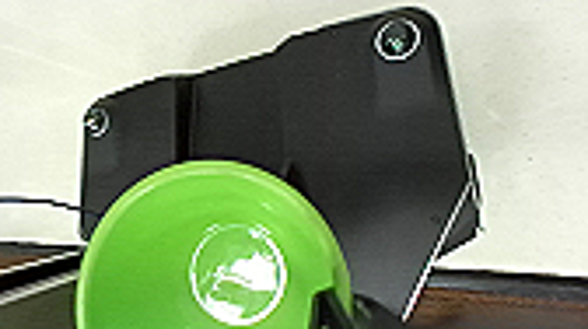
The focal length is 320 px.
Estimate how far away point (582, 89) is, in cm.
57.6
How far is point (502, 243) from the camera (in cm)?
60.7
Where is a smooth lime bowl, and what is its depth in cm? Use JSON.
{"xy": [211, 253], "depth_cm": 17.9}
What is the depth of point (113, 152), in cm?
57.8
